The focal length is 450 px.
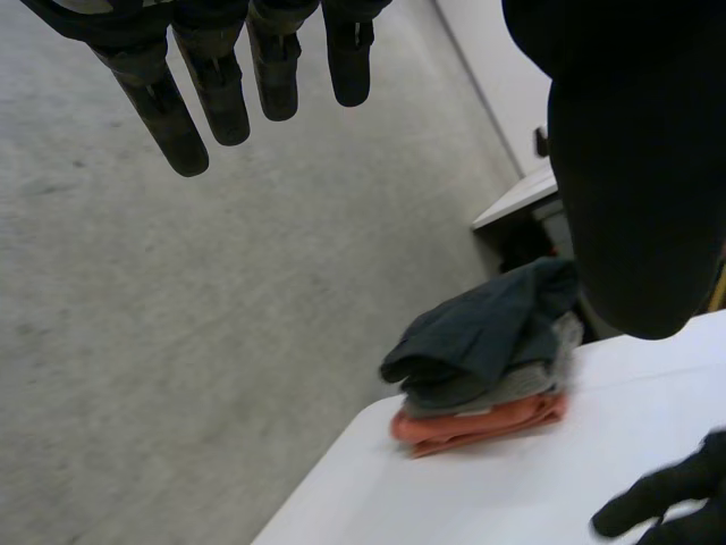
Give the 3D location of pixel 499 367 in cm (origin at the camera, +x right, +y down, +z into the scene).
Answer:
(14.6, 9.8, 47.8)

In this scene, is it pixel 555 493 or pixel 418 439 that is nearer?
pixel 555 493

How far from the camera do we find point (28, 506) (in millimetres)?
467

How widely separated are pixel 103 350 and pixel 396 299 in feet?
2.326

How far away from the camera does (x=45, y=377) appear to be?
51.8cm

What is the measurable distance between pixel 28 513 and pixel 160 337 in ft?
0.804

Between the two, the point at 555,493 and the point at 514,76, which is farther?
the point at 514,76

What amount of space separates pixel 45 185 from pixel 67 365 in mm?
245

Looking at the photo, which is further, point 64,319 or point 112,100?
point 112,100

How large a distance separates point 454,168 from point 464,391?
1414mm

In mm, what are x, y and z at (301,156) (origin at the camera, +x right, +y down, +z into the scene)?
(-148, -284, 1050)

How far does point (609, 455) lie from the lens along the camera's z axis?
1.406ft

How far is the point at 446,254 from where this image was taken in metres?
1.462

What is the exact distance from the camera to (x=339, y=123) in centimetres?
124.3

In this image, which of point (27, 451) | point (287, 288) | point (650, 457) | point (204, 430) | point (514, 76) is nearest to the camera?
point (650, 457)

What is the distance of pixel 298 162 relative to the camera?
1.037 m

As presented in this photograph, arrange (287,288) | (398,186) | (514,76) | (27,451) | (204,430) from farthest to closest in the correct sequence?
(514,76)
(398,186)
(287,288)
(204,430)
(27,451)

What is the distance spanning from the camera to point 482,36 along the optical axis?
2.353m

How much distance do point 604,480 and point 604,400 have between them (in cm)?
13.2

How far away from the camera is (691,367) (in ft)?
1.607

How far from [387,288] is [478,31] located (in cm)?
189.7

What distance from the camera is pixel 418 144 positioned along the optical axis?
5.270 ft

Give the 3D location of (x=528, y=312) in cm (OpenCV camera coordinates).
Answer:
(19.2, 4.3, 52.1)
